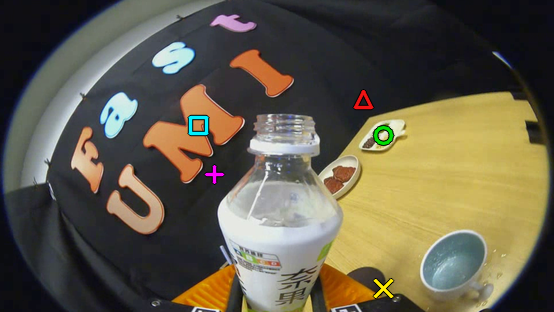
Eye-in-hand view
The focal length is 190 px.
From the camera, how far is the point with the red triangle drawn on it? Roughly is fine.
815 millimeters

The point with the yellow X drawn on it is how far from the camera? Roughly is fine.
196 millimeters

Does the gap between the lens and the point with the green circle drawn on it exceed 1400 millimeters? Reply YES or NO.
NO

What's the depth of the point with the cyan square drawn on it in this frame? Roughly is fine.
659 millimeters

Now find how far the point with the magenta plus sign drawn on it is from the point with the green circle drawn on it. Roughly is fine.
627 millimeters

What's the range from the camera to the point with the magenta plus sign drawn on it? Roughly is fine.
661 millimeters

